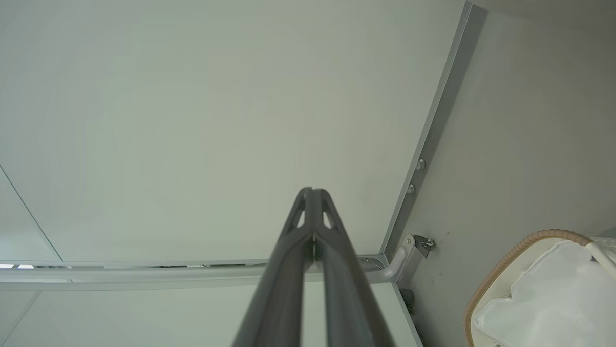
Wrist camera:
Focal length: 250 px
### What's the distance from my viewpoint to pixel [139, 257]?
851 millimetres

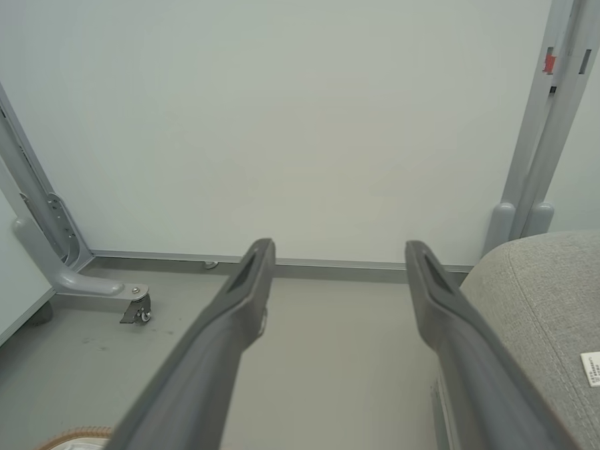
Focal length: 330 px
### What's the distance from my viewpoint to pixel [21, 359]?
694 millimetres

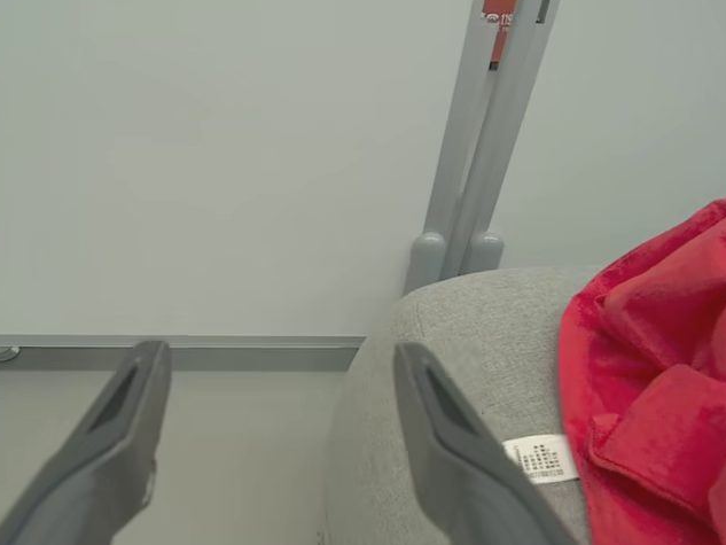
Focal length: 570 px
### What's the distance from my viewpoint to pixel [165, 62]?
533 millimetres

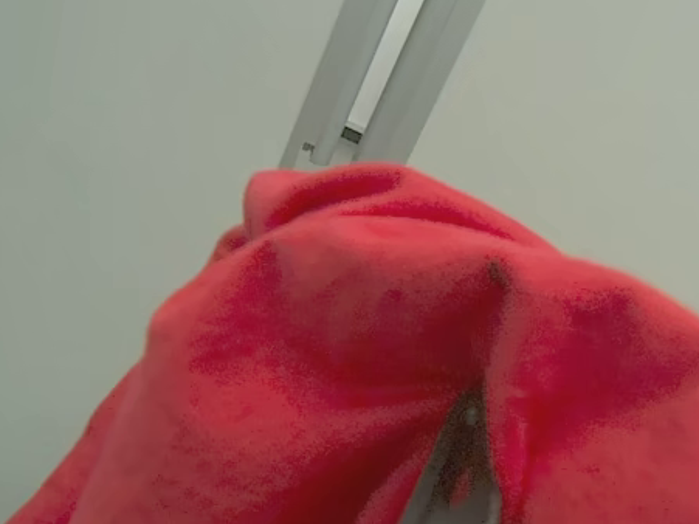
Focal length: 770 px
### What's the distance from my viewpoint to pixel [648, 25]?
570 millimetres

